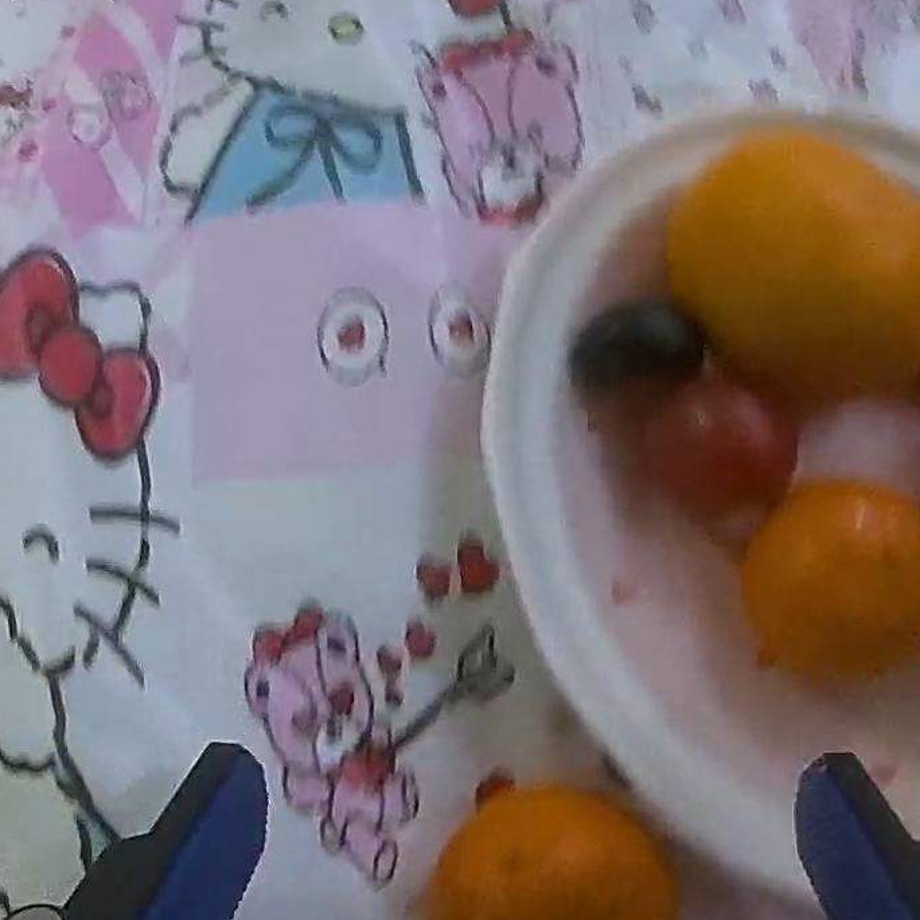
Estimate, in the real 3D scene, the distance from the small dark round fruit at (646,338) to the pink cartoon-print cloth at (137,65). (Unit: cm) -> Roughly 14.4 cm.
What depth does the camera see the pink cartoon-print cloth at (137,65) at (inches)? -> Approximately 6.5 in.
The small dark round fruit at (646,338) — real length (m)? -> Around 0.027 m, longest side.
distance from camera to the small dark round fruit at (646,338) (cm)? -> 16.3 cm.
